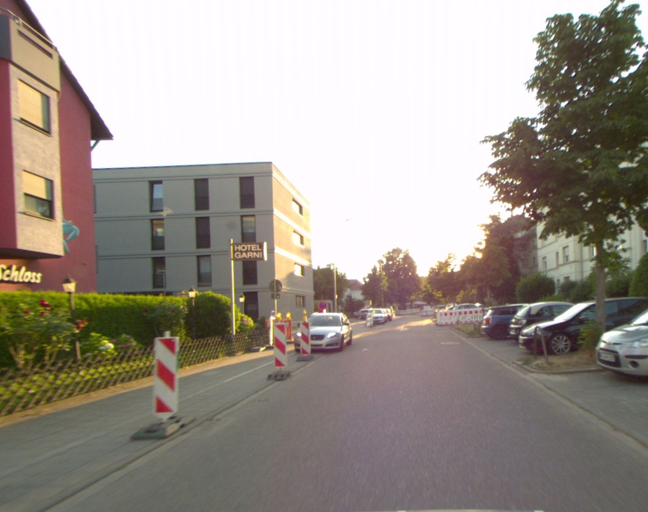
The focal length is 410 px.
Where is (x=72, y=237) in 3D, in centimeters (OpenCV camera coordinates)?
(-942, -56, 1828)

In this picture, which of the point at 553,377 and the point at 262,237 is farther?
the point at 262,237

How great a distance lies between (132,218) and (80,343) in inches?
937

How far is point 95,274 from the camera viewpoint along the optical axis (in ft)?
62.7

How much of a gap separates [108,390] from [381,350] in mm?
8915

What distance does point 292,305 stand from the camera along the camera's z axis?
35.2 meters

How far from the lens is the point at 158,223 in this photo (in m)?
36.1

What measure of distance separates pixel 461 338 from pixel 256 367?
10.8 m

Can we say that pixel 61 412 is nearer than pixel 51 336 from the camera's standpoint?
Yes

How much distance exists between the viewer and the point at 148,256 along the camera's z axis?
33956 mm

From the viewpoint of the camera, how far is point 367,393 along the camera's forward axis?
7535 millimetres

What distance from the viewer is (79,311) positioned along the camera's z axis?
12605 mm

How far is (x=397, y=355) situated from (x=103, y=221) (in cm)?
2904

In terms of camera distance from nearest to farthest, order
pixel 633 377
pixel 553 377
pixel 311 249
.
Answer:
pixel 633 377 → pixel 553 377 → pixel 311 249

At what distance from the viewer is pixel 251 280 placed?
106ft

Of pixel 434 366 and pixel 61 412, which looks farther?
pixel 434 366

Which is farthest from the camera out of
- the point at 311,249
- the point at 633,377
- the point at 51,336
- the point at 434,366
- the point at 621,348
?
the point at 311,249

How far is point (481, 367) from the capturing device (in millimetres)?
9991

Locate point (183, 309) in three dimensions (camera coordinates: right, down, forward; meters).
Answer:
(-5.16, 2.15, 16.85)

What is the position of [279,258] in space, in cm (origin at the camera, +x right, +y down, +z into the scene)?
(-301, 38, 3288)

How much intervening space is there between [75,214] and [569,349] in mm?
18738

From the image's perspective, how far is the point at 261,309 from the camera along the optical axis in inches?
1249

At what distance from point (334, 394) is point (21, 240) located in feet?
38.1
